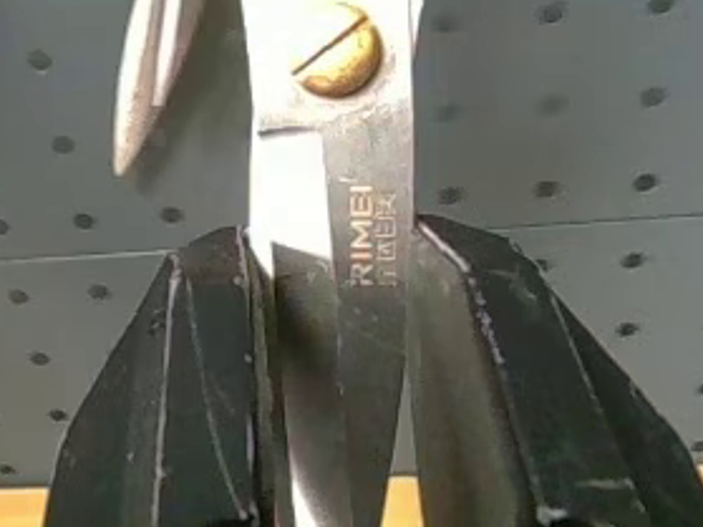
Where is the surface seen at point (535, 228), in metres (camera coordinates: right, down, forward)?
(0.049, -0.010, 0.273)

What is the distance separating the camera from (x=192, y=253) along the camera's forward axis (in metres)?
0.095

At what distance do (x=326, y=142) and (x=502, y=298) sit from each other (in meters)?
0.024

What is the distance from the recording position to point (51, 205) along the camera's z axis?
0.876 feet

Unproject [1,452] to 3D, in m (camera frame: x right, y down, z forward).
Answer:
(-0.117, 0.063, 0.328)

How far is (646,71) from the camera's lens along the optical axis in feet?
0.801

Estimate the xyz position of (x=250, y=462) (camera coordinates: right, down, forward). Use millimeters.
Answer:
(-7, 13, 68)

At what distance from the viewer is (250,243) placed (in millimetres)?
100

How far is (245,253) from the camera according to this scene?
97 millimetres

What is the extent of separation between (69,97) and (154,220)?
4.3 centimetres

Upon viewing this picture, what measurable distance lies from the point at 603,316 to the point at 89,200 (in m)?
0.148

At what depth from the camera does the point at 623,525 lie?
6.7cm

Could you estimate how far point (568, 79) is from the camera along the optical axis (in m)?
0.245

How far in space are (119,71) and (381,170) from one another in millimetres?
158

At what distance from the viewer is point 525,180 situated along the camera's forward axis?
263mm

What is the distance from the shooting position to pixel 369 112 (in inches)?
3.83

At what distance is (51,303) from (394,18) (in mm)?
218
